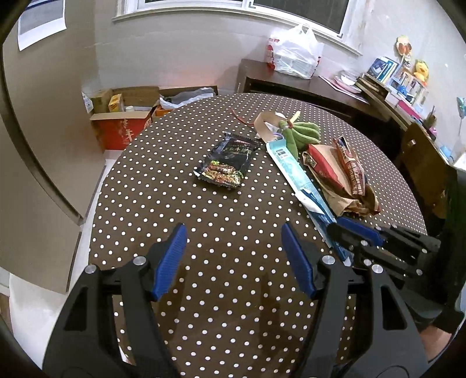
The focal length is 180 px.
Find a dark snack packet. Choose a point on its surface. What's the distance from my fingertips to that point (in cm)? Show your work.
Where the fingertips would meet: at (234, 225), depth ≈ 13.1 cm
Dark snack packet: at (225, 162), depth ≈ 21.2 cm
Ahead = object depth − fingertip depth = 21.2 − 13.1 = 8.1 cm
Right of the fingertips ≈ -1.0 cm
Down from the fingertips ≈ -5.5 cm
Straight-line distance = √(ahead² + right² + down²) = √(8.1² + (-1.0)² + (-5.5)²) = 9.8 cm
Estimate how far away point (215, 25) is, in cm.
74.0
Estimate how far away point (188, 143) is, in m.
0.23
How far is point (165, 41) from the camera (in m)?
0.78
